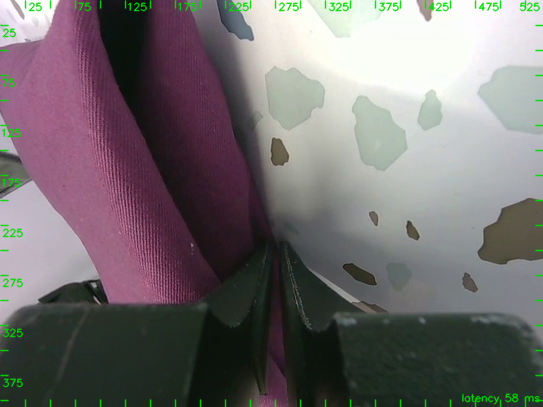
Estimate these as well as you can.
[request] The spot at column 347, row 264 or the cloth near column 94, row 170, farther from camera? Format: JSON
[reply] {"answer": "spot at column 347, row 264"}
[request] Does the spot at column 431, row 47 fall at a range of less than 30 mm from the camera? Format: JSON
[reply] {"answer": false}
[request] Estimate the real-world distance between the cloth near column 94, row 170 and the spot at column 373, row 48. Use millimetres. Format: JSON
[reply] {"answer_mm": 77}
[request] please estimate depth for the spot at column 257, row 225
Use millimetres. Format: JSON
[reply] {"answer_mm": 137}
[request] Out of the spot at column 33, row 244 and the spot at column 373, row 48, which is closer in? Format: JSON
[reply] {"answer": "spot at column 373, row 48"}
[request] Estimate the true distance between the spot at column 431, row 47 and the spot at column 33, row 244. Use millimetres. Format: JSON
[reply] {"answer_mm": 898}
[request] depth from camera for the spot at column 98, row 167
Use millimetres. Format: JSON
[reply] {"answer_mm": 87}
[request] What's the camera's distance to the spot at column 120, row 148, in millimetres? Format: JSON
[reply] {"answer_mm": 87}
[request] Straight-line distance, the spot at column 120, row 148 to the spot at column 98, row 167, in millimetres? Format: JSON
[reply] {"answer_mm": 8}
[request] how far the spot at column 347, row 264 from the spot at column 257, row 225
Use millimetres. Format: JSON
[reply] {"answer_mm": 39}
